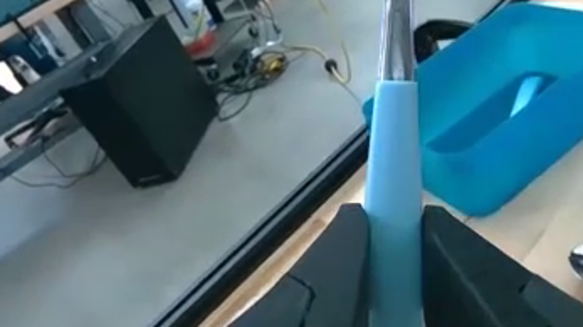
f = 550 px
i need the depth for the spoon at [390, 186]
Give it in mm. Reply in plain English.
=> About 99 mm from the camera.
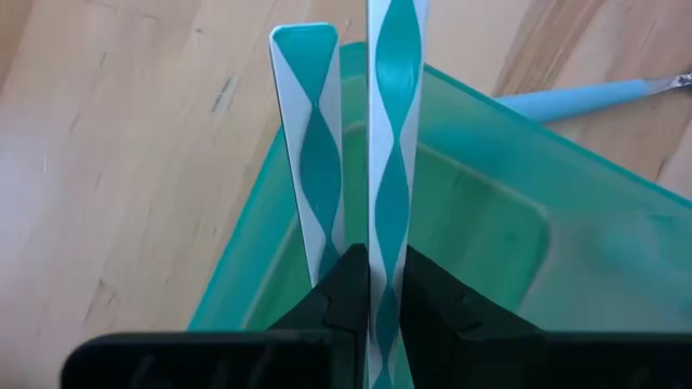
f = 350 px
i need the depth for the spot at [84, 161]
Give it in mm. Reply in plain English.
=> About 152 mm from the camera.
